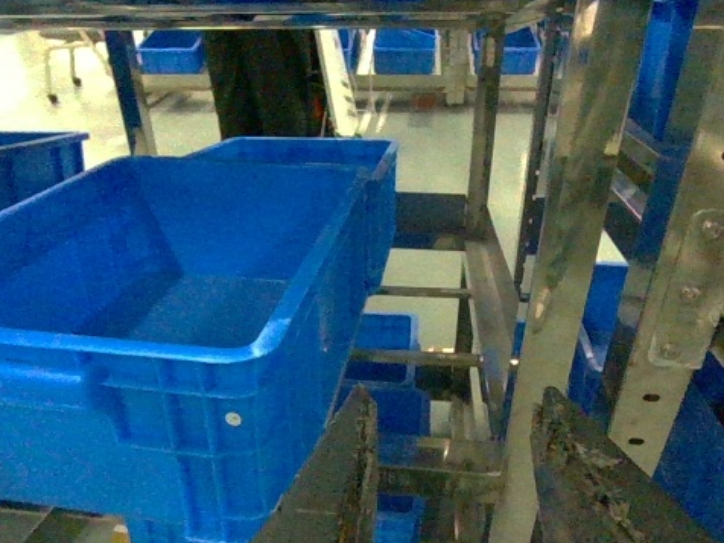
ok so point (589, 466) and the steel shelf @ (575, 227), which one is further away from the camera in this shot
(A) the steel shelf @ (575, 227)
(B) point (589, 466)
A
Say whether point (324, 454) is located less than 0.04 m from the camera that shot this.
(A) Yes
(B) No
B
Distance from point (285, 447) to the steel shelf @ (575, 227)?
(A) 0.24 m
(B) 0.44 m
A
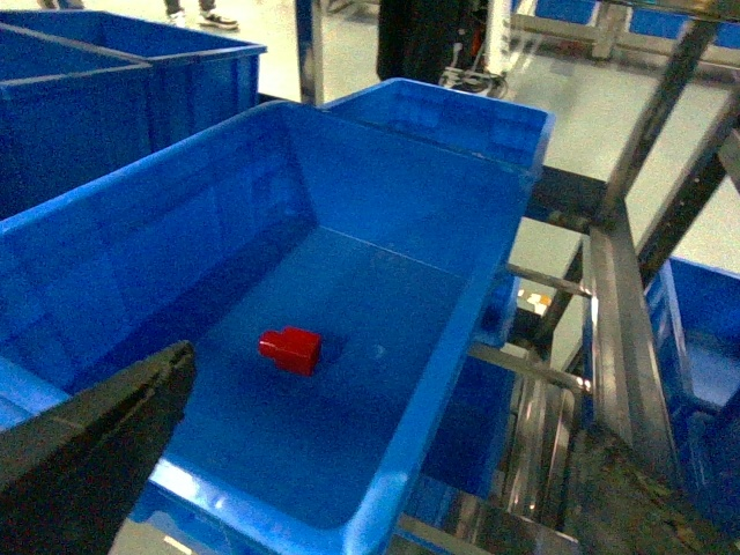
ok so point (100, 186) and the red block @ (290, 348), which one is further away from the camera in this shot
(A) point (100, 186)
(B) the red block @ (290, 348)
B
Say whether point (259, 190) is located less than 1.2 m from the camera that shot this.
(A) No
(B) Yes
B
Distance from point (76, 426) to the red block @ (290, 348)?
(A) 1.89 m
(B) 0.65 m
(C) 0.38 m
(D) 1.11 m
C
